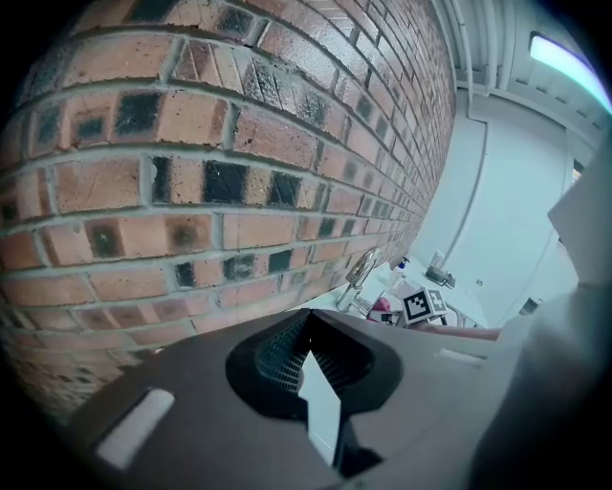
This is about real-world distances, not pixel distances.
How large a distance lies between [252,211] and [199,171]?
7.8 cm

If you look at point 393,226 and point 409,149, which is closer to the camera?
point 409,149

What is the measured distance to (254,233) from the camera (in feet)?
0.63

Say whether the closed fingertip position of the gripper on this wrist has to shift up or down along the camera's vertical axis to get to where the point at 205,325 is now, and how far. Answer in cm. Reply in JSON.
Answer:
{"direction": "down", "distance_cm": 9.7}

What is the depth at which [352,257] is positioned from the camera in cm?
45.3

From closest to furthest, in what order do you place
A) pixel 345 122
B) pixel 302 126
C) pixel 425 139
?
pixel 302 126
pixel 345 122
pixel 425 139

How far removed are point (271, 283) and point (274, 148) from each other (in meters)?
0.22

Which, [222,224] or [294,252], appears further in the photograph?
[294,252]

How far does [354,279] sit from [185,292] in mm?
292

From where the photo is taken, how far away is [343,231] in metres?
0.34

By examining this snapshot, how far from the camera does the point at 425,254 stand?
50.63 inches

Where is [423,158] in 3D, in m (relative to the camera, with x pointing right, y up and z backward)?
(0.511, 0.374, -0.483)

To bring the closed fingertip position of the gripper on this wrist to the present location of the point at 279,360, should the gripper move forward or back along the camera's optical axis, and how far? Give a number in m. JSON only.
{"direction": "back", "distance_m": 0.041}

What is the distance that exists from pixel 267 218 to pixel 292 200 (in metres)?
0.04

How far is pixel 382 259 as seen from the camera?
74.9cm

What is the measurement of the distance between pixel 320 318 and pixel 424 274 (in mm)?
1347

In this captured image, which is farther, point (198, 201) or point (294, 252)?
point (294, 252)

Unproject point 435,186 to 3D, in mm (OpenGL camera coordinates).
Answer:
(1157, 513, -1002)

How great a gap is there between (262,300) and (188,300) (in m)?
0.14

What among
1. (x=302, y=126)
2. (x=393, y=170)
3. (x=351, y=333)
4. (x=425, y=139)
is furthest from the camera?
(x=425, y=139)

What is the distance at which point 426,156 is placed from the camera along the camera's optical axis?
0.51 m

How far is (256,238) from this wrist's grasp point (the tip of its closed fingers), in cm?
13.4

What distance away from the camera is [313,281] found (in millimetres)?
365

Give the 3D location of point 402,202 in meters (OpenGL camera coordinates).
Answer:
(0.392, 0.168, -0.525)

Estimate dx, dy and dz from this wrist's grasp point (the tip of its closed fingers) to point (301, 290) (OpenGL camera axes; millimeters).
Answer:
(-23, -66, -241)

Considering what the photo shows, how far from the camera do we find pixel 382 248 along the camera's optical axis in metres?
0.63

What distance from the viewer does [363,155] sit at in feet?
0.82
